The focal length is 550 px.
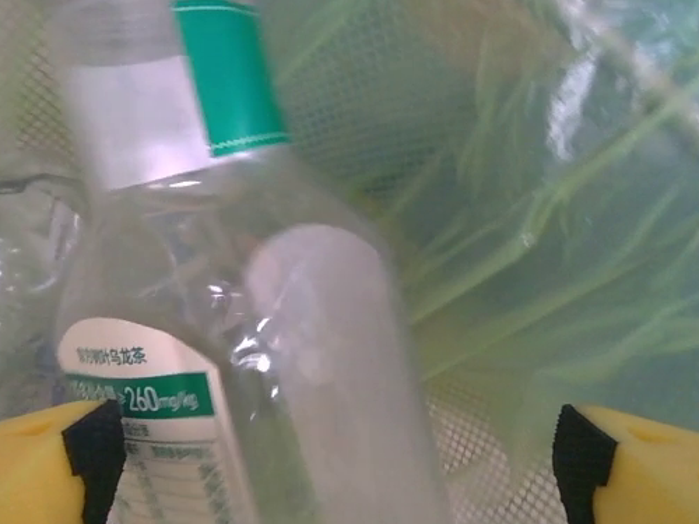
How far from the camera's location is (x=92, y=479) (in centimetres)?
8.6

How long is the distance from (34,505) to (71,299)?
35 millimetres

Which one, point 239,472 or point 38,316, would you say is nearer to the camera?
point 239,472

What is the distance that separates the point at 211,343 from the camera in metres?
0.084

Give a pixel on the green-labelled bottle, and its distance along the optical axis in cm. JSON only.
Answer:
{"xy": [222, 319], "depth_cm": 8.5}

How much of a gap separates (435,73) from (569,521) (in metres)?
0.097

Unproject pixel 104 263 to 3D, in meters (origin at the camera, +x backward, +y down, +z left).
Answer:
(-0.092, 0.000, 0.042)

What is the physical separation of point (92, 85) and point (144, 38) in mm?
13

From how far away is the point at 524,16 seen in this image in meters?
0.113

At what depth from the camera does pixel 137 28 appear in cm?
8.9

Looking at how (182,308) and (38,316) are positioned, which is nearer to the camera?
(182,308)

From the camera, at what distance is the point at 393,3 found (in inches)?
4.84

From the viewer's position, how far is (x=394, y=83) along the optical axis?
136mm

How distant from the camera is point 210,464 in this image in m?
0.088

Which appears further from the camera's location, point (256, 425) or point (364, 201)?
point (364, 201)

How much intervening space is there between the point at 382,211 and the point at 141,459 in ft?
0.314

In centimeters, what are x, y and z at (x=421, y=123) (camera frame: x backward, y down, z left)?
(-14.0, -3.6, -1.8)

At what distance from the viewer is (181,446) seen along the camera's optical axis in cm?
8.8
